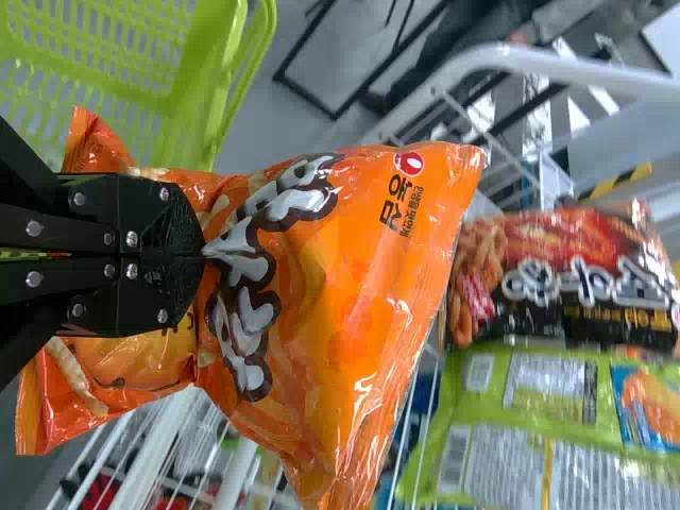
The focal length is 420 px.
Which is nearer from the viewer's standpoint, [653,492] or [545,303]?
[653,492]

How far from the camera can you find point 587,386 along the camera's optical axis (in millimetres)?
327

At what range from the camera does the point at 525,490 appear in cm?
28.8

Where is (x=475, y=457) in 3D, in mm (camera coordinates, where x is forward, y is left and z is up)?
(315, -99, -156)

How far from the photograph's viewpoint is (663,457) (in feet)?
0.897

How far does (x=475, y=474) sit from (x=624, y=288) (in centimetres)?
20.8

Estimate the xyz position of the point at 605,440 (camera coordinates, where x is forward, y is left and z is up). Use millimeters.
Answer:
(291, -183, -132)

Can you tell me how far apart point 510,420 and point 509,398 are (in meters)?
0.018

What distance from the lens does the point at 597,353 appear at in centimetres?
35.0

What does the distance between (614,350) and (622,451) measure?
0.308 feet

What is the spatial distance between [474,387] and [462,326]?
5.7 cm

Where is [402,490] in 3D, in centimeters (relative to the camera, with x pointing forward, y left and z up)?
(33.8, -4.7, -19.4)

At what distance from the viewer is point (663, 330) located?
1.135 feet

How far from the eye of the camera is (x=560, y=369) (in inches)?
13.64

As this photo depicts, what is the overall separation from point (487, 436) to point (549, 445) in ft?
0.144

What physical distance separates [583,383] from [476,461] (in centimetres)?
10.7

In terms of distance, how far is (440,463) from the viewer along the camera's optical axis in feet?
1.085

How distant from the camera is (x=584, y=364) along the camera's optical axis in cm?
34.4

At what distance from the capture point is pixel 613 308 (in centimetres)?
36.0

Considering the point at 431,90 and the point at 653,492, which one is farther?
the point at 431,90
